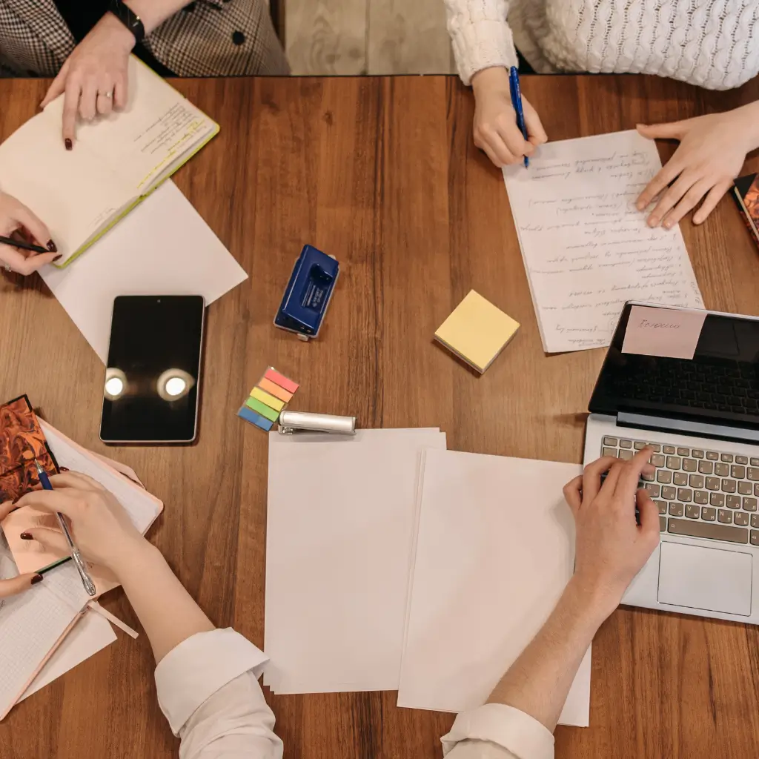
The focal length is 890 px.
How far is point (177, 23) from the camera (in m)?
1.239
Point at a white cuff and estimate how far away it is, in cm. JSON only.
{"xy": [201, 671], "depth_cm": 95.3}
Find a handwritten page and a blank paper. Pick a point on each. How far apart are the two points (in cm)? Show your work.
Handwritten page: pixel (594, 238), depth ≈ 111.1 cm
Blank paper: pixel (486, 577), depth ≈ 101.6 cm
Offset in the image plane ≈ 42.7 cm
Depth offset = 111.1 - 101.6 = 9.5 cm
Straight-line distance = sqrt(offset in the image plane^2 + depth offset^2) = sqrt(42.7^2 + 9.5^2) = 43.7 cm
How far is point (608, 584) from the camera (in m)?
0.976
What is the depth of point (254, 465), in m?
1.058
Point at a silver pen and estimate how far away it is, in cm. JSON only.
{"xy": [69, 539], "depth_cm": 101.9}
